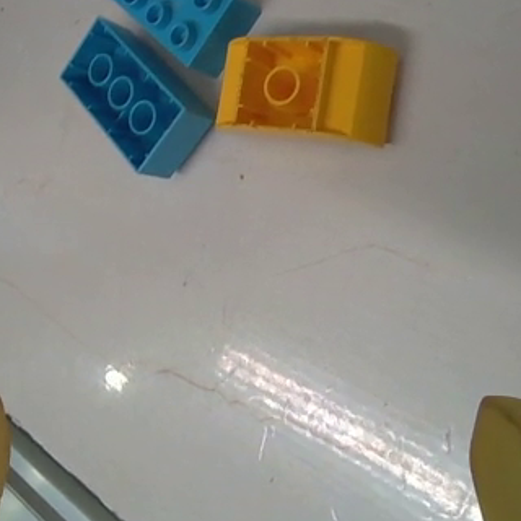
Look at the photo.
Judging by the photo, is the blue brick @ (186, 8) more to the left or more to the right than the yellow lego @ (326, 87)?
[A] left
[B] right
A
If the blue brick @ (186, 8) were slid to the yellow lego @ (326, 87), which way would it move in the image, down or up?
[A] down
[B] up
A
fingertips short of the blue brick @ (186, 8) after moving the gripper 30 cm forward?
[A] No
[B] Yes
A
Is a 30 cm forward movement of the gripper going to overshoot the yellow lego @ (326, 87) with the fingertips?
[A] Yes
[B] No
A
